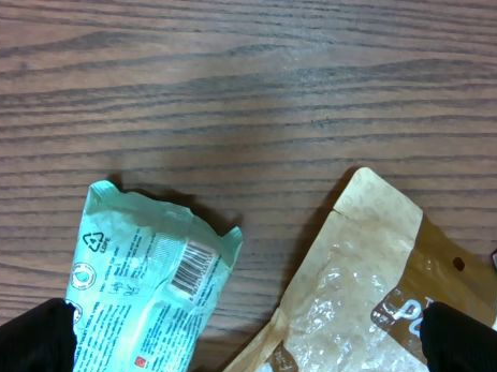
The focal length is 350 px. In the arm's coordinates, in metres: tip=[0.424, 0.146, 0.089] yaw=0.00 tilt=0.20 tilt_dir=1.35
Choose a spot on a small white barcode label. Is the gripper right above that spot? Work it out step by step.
Small white barcode label: pixel (200, 255)
Going straight down, the gripper lands at: (248, 216)
Gap right in the image ~ -0.023 m
Gap up in the image ~ -0.014 m
Image right, in the arm's axes = (cos(yaw), sin(yaw)) = (cos(0.00), sin(0.00)) = (1.000, 0.000)
Image up, in the arm's axes = (-sin(yaw), cos(yaw)) = (0.000, 1.000)
Move = gap right * image right + gap up * image up = -0.023 * (1.000, 0.000) + (-0.014) * (0.000, 1.000) = (-0.023, -0.014) m
Target = tip + move = (0.424, 0.146) + (-0.023, -0.014) = (0.401, 0.132) m
Length of the move = sqrt((-0.023)**2 + (-0.014)**2) = 0.027 m
Lined up (within 0.02 m)? 0.027 >= 0.02, so no
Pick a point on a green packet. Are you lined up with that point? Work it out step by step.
Green packet: pixel (155, 261)
Going straight down, the gripper lands at: (248, 216)
Gap right in the image ~ -0.045 m
Gap up in the image ~ -0.016 m
Image right, in the arm's axes = (cos(yaw), sin(yaw)) = (cos(0.00), sin(0.00)) = (1.000, 0.000)
Image up, in the arm's axes = (-sin(yaw), cos(yaw)) = (0.000, 1.000)
Move = gap right * image right + gap up * image up = -0.045 * (1.000, 0.000) + (-0.016) * (0.000, 1.000) = (-0.045, -0.016) m
Target = tip + move = (0.424, 0.146) + (-0.045, -0.016) = (0.379, 0.130) m
Length of the move = sqrt((-0.045)**2 + (-0.016)**2) = 0.048 m
Lined up (within 0.02 m)? 0.048 >= 0.02, so no
